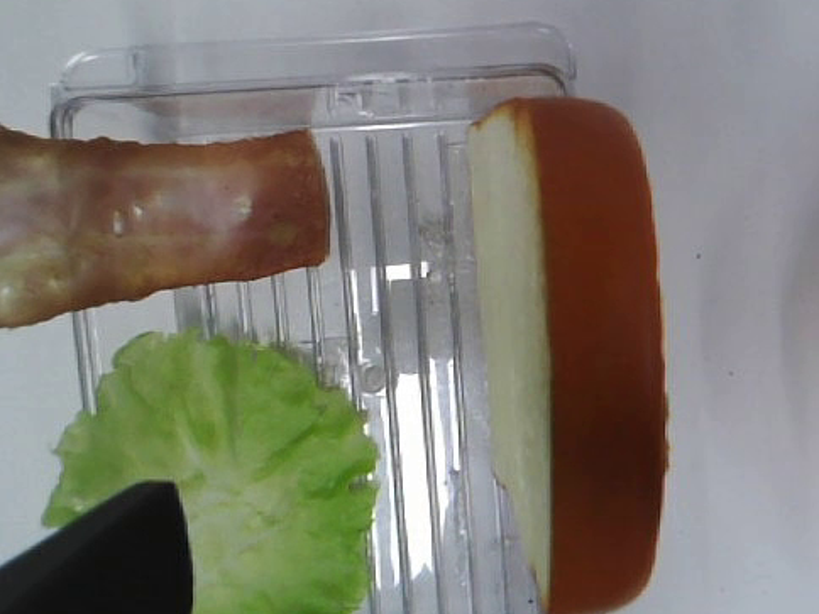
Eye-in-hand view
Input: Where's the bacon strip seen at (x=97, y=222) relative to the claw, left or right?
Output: left
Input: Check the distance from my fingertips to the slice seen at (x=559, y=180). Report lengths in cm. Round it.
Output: 6
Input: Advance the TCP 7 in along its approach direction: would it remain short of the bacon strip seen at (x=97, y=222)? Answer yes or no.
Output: no
